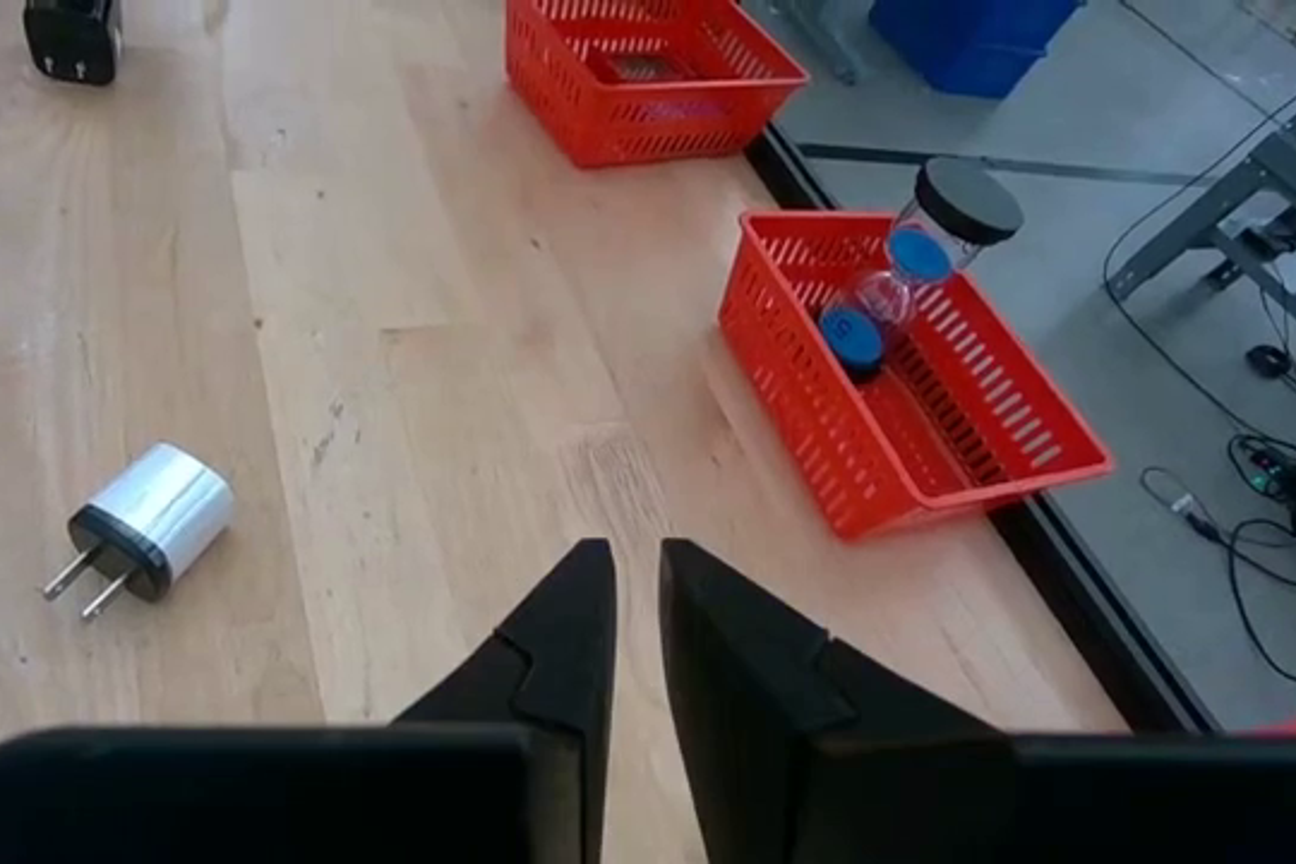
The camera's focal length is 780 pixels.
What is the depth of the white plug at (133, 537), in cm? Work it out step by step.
Actual span ≈ 3.2 cm
Edge pixels: (91, 498), (177, 578)
Span in pixels = sqrt((177 - 91)^2 + (578 - 498)^2) = 117 px
Distance = focal length * actual span / span in pixels = 780 * 3.2 / 117 = 21.3 cm
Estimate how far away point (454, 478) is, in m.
0.284
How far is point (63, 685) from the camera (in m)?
0.209
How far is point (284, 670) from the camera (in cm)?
22.8
